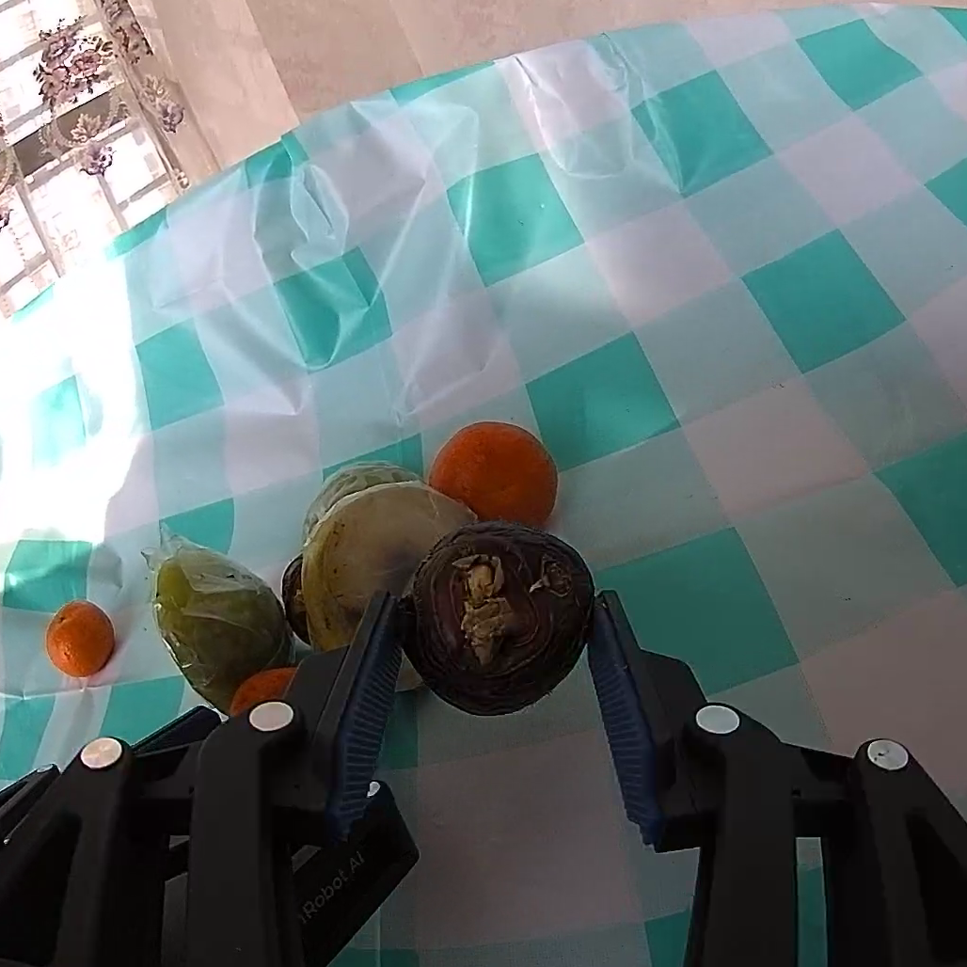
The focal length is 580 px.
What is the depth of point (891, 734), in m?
0.11
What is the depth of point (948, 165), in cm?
18.6
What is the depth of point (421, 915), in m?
0.12
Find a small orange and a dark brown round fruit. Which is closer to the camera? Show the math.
Small orange: at (79, 633), depth ≈ 22.7 cm
Dark brown round fruit: at (502, 595), depth ≈ 11.0 cm
Comparison: 11.0 < 22.7
Answer: dark brown round fruit
